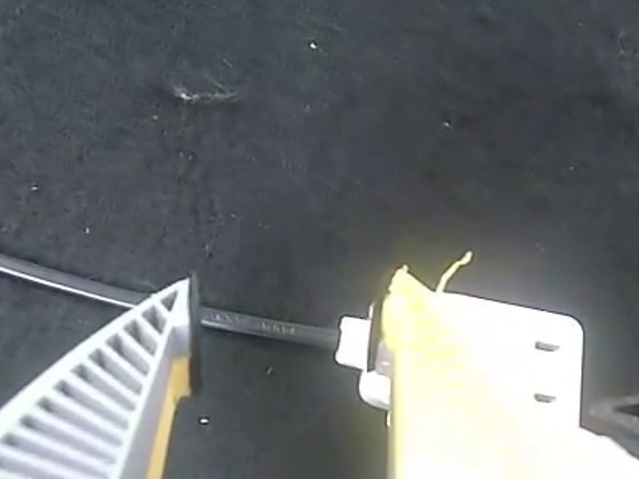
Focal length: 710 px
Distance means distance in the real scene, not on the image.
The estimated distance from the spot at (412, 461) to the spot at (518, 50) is 6 inches.
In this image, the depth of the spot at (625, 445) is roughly 5 inches.
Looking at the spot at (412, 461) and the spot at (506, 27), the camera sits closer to the spot at (412, 461).
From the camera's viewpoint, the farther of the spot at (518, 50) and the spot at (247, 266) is the spot at (518, 50).
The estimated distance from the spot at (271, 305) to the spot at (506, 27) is 4 inches.
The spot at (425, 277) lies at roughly 7 inches from the camera.
